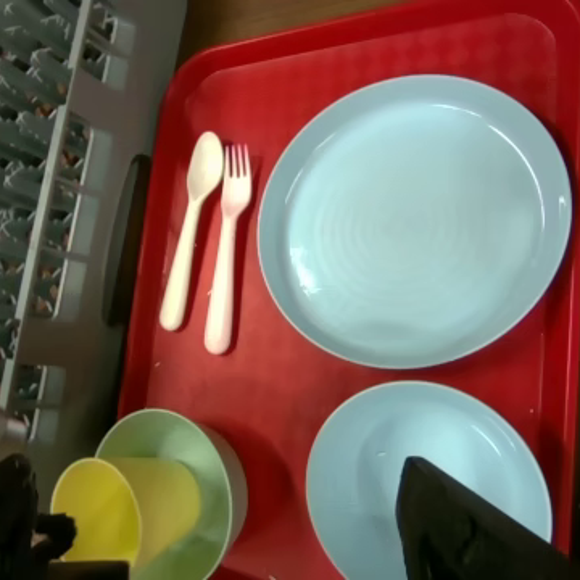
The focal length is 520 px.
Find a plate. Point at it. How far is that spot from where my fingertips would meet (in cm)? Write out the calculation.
Where the fingertips would meet: at (214, 480), depth ≈ 9.5 cm
Plate: at (416, 226), depth ≈ 33.1 cm
Forward = object depth − fingertip depth = 33.1 − 9.5 = 23.6 cm
Right of the fingertips ≈ 12.8 cm
Down from the fingertips ≈ -7.4 cm
Total distance = √(forward² + right² + down²) = √(23.6² + 12.8² + (-7.4)²) = 27.8 cm
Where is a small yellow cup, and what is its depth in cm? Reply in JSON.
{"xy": [147, 509], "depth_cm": 31.1}
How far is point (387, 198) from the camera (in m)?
0.344
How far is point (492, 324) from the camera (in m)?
0.291
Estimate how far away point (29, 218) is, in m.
0.499
